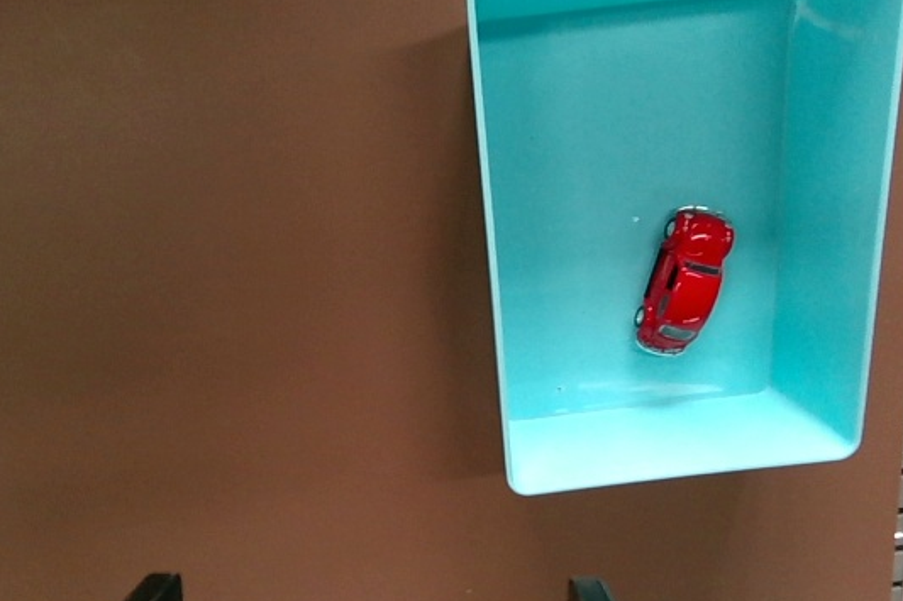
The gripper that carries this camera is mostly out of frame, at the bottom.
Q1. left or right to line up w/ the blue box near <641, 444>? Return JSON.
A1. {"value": "right"}

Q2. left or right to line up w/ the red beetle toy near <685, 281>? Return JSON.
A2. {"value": "right"}

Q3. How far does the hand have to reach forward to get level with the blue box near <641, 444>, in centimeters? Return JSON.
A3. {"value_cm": 31.1}

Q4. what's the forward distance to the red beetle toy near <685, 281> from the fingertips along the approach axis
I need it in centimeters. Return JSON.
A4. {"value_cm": 30.7}

